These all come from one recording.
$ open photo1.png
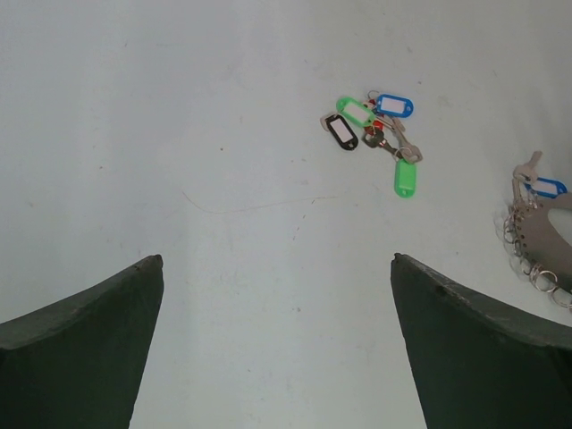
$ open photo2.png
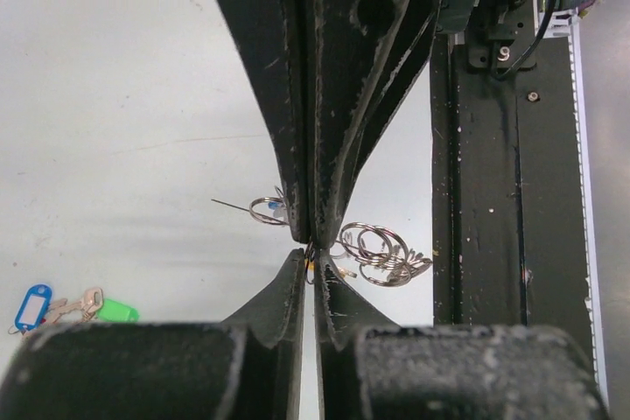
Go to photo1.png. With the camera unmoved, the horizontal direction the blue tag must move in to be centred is left.
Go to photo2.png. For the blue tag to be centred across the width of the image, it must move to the right.
